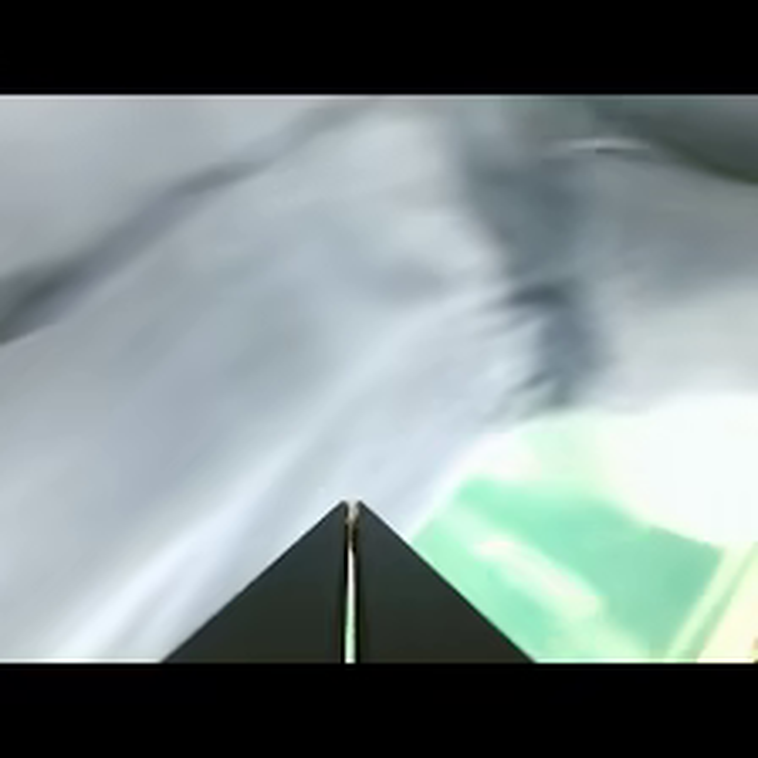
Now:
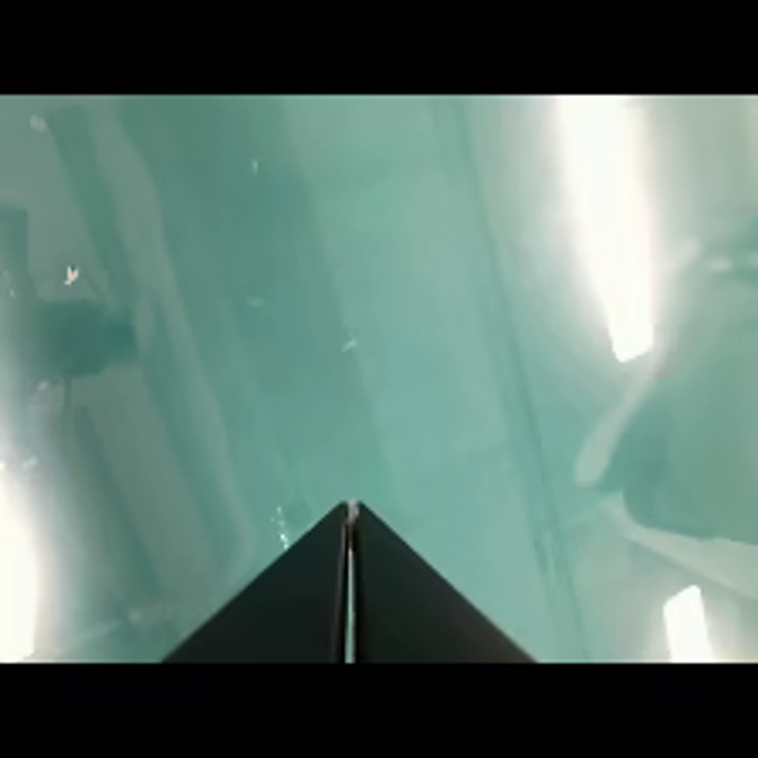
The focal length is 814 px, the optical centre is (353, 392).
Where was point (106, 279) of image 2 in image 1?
out of view
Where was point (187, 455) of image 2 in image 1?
out of view
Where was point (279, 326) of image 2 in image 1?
out of view
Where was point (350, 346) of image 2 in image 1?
out of view
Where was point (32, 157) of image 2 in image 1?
out of view
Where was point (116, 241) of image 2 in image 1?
out of view
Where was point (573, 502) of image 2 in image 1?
out of view
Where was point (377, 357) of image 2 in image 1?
out of view
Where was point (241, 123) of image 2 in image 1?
out of view
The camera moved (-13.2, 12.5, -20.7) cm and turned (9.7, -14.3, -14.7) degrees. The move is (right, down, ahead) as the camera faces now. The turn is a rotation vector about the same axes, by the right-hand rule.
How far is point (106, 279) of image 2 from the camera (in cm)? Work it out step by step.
Match in image 1: out of view, so can't triangulate
Depth ≈ 36.0 cm
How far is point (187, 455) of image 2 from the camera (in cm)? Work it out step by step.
Match in image 1: out of view, so can't triangulate
Depth ≈ 39.0 cm
